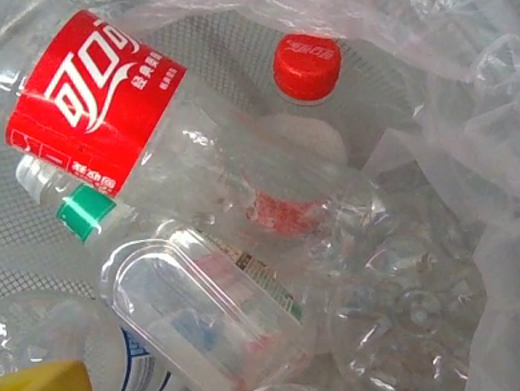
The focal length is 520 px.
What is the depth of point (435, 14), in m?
0.160
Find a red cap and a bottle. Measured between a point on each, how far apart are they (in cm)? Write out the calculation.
Red cap: at (307, 62), depth ~ 22.7 cm
Bottle: at (35, 326), depth ~ 20.1 cm
Gap in the image plane ~ 15.2 cm
Depth gap = 22.7 - 20.1 = 2.6 cm
Total distance = sqrt(gap in the image plane**2 + depth gap**2) = sqrt(15.2**2 + 2.6**2) = 15.4 cm
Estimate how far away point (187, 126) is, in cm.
19.6
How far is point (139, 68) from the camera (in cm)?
19.1
